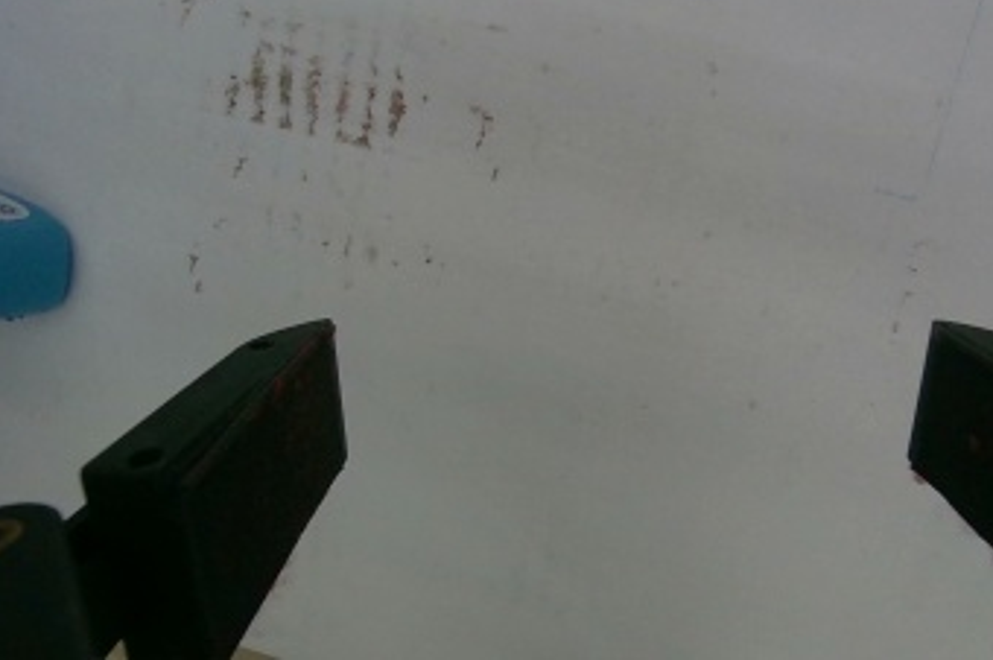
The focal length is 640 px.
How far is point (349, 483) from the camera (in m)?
0.25
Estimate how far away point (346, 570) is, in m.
0.25
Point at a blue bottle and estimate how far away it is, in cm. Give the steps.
Location: (10, 243)
Edges: (10, 197), (10, 316)
Size in the image = 316 - 197 = 119 px
Physical size ≈ 4.5 cm
Distance from the camera = focal length · physical size / size in the image = 640 · 4.5 / 119 = 24.2 cm
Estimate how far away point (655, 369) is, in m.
0.23
